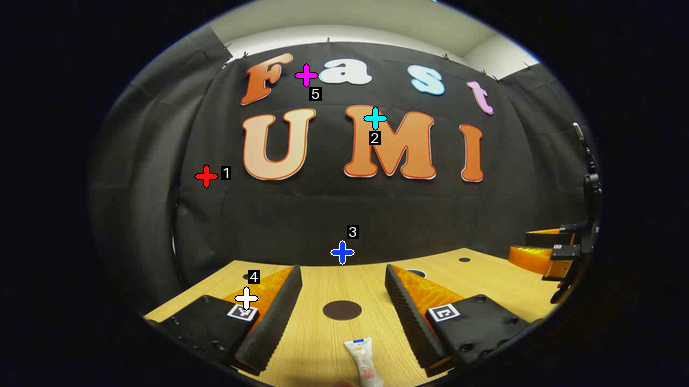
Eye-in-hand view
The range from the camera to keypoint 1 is 0.57 m.
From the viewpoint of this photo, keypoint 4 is 0.08 m away.
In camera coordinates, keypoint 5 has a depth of 0.58 m.
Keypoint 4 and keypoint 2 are 0.71 m apart.
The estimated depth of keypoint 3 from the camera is 0.64 m.
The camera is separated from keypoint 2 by 0.61 m.
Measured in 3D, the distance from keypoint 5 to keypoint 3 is 0.90 m.
